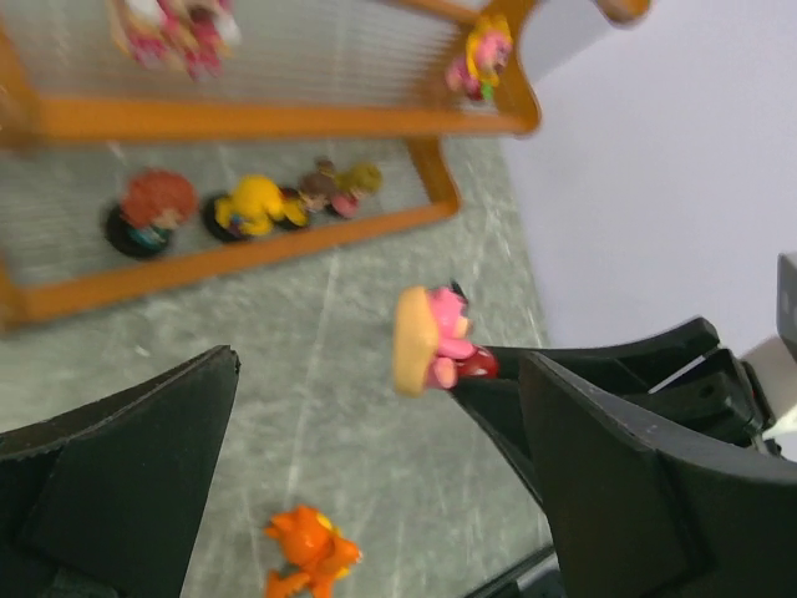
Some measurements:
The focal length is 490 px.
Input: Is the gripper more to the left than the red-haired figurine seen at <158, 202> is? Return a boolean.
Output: False
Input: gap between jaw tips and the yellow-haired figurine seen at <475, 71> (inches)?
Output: It's 14.3 inches.
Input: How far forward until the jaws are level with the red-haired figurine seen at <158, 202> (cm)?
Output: The red-haired figurine seen at <158, 202> is 16.0 centimeters ahead.
